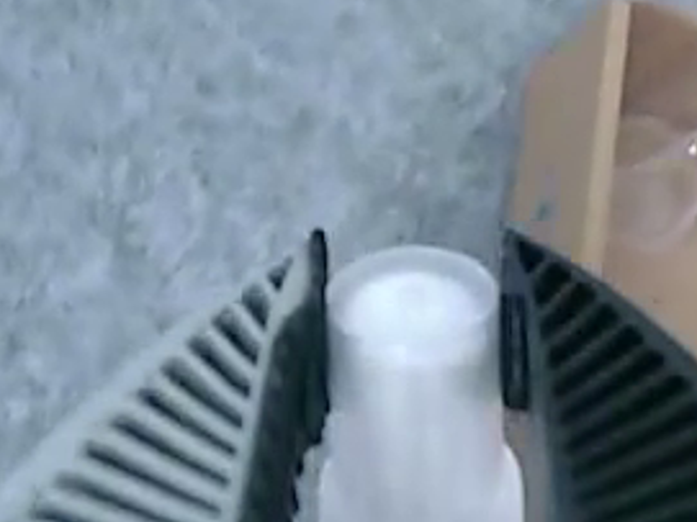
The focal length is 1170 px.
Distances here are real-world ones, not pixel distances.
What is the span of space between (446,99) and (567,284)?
0.569 feet

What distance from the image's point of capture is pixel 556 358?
0.115 m

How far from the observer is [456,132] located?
0.960 feet

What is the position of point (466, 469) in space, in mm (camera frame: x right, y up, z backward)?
(14, -24, -138)

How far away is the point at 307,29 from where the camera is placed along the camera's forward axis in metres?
0.284

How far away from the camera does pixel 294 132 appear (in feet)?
0.921

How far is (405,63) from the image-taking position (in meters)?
0.291

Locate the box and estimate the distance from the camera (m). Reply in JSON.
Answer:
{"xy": [561, 140], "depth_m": 0.273}

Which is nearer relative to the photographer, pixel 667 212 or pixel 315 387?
pixel 315 387

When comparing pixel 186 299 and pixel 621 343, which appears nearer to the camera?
pixel 621 343

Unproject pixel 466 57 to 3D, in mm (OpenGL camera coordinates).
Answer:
(30, 52, -297)

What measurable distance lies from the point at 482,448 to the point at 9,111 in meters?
0.165

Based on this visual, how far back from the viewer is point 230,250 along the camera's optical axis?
275mm

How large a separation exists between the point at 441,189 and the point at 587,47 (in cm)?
5.1

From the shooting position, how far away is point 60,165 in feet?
0.876

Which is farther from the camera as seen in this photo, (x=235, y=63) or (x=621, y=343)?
(x=235, y=63)

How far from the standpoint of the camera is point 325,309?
0.435 feet
